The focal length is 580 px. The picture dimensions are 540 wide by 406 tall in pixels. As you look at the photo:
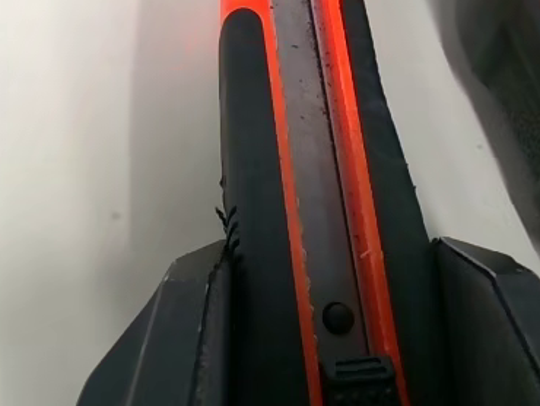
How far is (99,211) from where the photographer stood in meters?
0.110

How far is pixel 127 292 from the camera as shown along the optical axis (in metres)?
0.102

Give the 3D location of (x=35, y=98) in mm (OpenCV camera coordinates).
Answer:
(-49, -22, 122)

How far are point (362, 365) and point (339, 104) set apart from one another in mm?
51

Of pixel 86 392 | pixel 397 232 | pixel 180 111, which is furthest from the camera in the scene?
pixel 180 111

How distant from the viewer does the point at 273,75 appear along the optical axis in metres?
0.115

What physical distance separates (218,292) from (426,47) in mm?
82

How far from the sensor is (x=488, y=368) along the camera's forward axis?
74 mm

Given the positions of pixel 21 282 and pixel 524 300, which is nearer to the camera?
pixel 524 300

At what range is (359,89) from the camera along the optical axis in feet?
0.367

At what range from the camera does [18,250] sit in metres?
0.106

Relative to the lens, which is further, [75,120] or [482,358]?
[75,120]

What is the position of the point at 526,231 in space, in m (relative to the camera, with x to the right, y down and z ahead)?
(0.054, 0.006, 0.119)

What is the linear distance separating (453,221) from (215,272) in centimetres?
5.3

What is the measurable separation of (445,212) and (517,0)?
4.3 centimetres

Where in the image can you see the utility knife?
(308, 215)

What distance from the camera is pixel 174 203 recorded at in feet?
0.357

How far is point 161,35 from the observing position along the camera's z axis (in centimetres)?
12.9
